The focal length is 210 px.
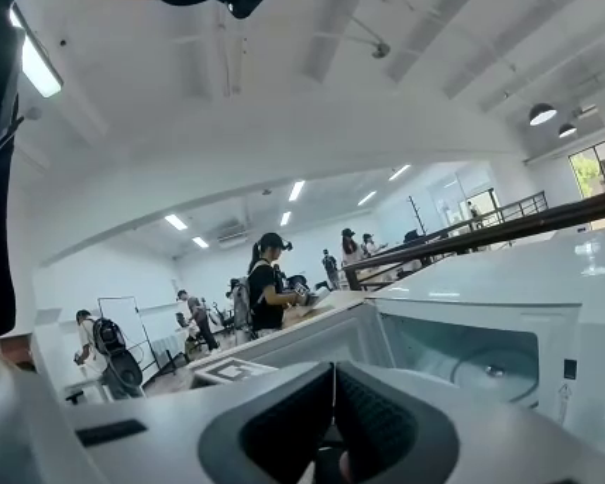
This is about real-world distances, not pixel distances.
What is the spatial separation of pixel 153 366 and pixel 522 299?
17.225 feet

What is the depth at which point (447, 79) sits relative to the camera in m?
2.920

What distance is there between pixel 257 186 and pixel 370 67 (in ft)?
8.355

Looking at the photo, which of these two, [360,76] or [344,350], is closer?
[344,350]

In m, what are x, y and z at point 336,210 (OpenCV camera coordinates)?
(0.793, -0.746, 5.001)

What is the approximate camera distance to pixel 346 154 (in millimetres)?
2661

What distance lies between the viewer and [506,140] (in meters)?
3.613

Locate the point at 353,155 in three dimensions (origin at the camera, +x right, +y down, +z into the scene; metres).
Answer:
(0.648, -1.152, 2.682)

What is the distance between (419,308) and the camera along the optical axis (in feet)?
0.840

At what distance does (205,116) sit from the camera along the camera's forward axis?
234.0cm

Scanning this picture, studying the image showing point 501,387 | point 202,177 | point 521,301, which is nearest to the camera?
point 521,301

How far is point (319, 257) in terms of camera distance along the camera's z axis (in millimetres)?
4874

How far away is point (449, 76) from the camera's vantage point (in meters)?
2.839

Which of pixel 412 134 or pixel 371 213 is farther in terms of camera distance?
pixel 371 213

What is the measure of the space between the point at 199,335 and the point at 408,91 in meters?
6.362

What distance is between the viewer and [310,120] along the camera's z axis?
2628 millimetres

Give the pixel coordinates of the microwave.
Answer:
(547, 340)

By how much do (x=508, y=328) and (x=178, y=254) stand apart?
5.992 meters
